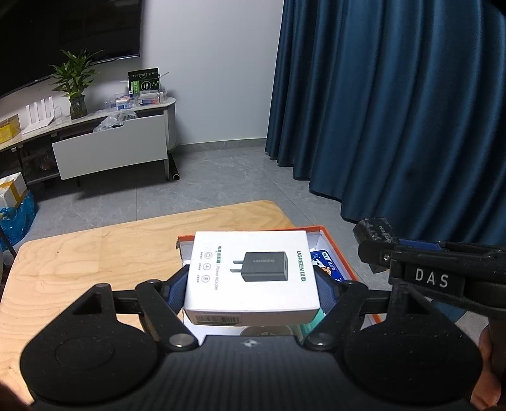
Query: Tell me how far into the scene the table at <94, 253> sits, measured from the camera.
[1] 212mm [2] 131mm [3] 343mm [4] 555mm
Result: [3] 343mm
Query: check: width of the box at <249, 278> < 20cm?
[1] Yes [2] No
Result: [1] Yes
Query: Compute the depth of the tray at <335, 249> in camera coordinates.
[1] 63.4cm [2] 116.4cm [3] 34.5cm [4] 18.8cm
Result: [3] 34.5cm
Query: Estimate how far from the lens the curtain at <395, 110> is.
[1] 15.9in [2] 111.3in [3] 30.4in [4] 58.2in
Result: [3] 30.4in
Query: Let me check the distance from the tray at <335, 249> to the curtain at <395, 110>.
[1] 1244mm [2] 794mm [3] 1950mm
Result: [2] 794mm
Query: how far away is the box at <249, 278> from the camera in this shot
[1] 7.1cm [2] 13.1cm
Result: [2] 13.1cm
